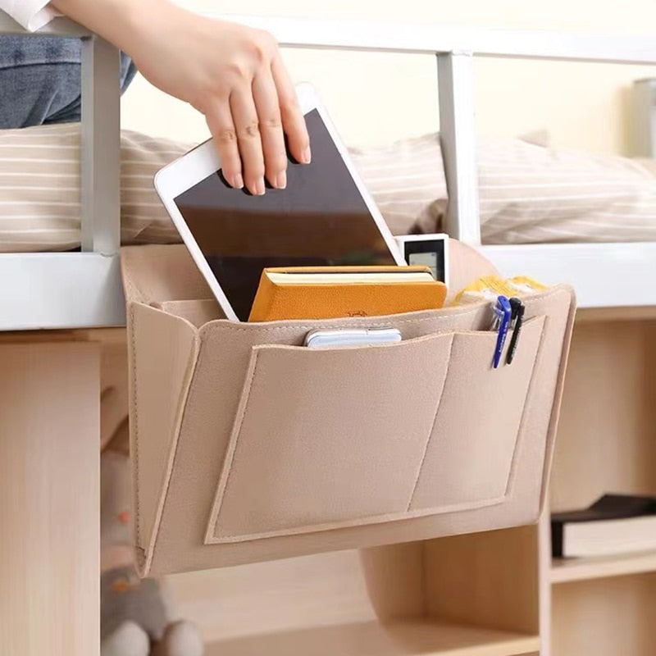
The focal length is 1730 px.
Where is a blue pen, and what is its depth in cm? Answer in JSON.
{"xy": [501, 325], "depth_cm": 129.9}
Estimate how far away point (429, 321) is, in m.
1.274
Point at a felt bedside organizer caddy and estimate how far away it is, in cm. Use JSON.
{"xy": [328, 424], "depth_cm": 127.0}
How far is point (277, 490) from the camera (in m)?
1.280
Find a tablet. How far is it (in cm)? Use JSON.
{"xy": [275, 216], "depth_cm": 130.8}
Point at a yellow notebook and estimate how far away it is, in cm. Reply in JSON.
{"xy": [345, 291], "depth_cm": 124.7}
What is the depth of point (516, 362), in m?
1.352
